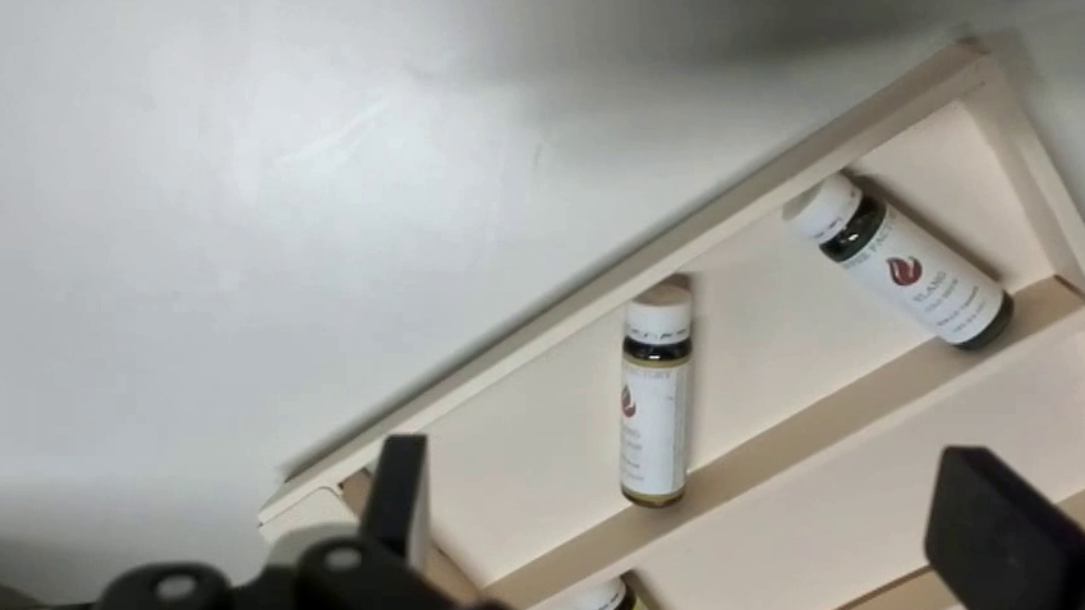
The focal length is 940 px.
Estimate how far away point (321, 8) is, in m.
0.291
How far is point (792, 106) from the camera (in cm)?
29.7
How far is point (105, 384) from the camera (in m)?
0.354
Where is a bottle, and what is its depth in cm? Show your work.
Pixel: (870, 239)
Edge pixels: (878, 292), (922, 231)
Apparent size = √((922 − 878)² + (292 − 231)²) = 75 px
Physical size ≈ 2.2 cm
Distance from the camera = focal length × physical size / apparent size = 940 × 2.2 / 75 = 27.6 cm
